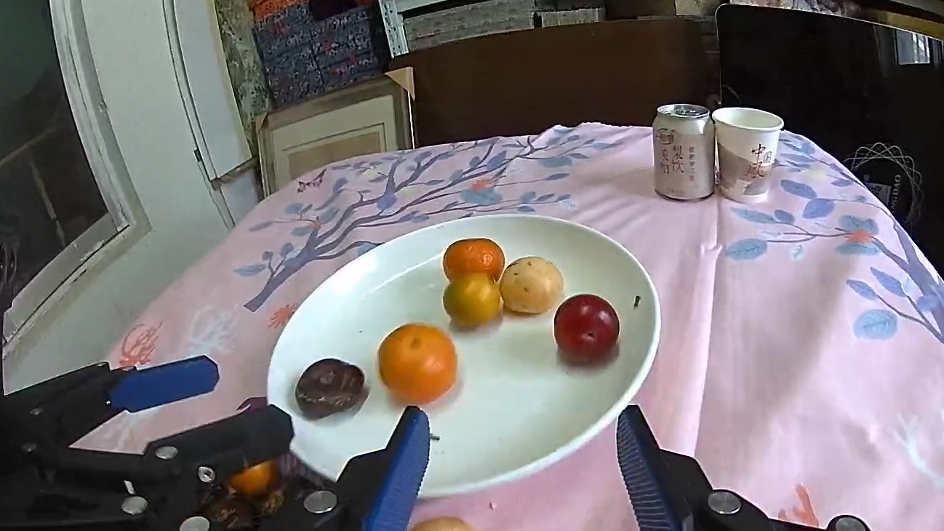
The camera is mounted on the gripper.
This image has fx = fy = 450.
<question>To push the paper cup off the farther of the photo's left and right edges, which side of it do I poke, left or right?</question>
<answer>right</answer>
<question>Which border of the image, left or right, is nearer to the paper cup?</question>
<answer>right</answer>
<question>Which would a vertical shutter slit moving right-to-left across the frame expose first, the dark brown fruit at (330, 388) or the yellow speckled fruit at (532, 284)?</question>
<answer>the yellow speckled fruit</answer>
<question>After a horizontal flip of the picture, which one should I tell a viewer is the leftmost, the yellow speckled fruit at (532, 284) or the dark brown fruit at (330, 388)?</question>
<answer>the yellow speckled fruit</answer>
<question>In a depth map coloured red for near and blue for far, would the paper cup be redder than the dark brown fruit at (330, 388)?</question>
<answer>no</answer>
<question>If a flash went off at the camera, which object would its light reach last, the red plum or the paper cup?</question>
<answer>the paper cup</answer>
